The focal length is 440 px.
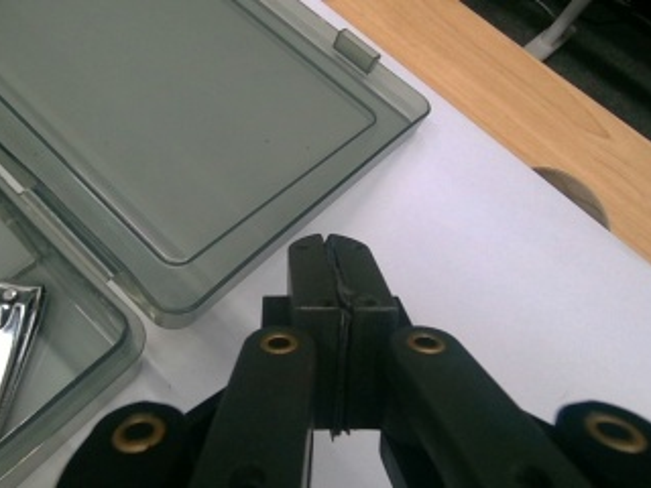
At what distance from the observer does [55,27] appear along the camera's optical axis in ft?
0.523

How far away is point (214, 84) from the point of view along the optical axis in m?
0.169

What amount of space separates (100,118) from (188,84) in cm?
3.6

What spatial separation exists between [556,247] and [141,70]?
17.4cm

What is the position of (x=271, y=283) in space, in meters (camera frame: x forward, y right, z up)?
(0.143, -0.018, -0.013)

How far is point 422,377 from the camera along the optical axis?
0.213 ft

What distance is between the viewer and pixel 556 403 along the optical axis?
15.0cm

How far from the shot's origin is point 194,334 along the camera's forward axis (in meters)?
0.129

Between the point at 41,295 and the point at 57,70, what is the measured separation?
0.087 m

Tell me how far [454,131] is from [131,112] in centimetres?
13.0

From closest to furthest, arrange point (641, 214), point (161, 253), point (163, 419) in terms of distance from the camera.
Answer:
1. point (163, 419)
2. point (161, 253)
3. point (641, 214)

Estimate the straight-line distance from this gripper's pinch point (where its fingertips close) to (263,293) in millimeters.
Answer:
34

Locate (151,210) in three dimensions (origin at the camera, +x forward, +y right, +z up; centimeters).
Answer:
(13.9, -5.6, 1.1)

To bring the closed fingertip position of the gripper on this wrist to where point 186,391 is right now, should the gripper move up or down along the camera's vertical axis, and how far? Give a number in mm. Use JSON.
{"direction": "down", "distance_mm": 33}

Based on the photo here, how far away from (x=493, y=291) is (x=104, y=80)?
161 millimetres

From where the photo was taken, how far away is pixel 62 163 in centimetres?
13.6

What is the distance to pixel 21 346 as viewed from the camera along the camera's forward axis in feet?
0.365

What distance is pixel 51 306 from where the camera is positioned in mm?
119

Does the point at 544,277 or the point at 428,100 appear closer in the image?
the point at 544,277

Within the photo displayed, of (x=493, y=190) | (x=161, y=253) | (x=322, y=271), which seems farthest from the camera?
(x=493, y=190)

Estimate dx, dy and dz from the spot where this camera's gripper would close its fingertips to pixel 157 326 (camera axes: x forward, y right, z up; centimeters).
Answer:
(1.5, -4.8, -1.6)

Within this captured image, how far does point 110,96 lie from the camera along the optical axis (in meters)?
0.153

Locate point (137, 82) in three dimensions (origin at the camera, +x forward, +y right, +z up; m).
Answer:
(0.159, -0.070, 0.061)

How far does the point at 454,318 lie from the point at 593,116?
0.551 ft

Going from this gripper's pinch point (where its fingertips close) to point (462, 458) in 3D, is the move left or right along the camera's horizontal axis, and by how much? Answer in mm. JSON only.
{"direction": "right", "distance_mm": 17}

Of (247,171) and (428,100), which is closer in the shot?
(247,171)
